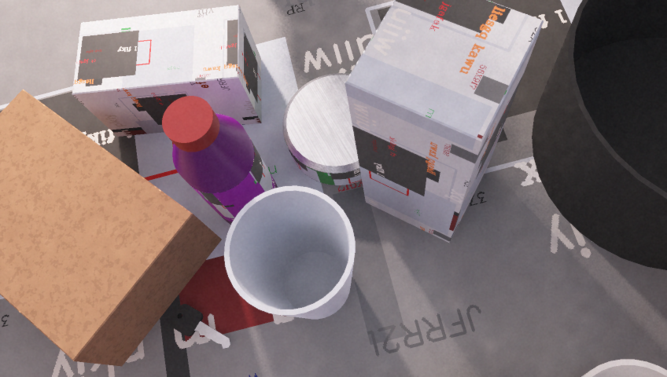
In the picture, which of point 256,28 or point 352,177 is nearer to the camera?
point 352,177

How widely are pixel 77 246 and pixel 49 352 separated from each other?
10.6 centimetres

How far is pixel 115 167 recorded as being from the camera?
1.320 feet

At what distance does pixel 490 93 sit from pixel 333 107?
189mm

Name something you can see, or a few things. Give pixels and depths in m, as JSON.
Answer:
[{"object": "box", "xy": [167, 67], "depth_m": 0.419}, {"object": "key", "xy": [195, 324], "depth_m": 0.424}, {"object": "cup", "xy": [292, 253], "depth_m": 0.421}]

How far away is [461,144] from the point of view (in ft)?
0.884

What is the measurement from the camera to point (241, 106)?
0.450 meters

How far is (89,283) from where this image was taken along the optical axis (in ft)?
1.230

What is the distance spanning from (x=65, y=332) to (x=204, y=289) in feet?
0.335

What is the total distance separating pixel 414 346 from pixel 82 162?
269 millimetres

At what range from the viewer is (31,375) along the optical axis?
1.404 feet

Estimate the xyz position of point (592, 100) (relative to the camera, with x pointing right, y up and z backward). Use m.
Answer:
(0.204, 0.069, -0.449)

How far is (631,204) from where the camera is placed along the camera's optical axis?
1.107 feet

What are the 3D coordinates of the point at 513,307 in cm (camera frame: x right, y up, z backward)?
(12.8, -8.5, -40.7)

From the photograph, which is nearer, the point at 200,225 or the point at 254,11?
the point at 200,225

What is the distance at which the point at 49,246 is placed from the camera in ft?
1.270

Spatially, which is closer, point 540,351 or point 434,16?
point 434,16

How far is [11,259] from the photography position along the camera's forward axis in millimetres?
387
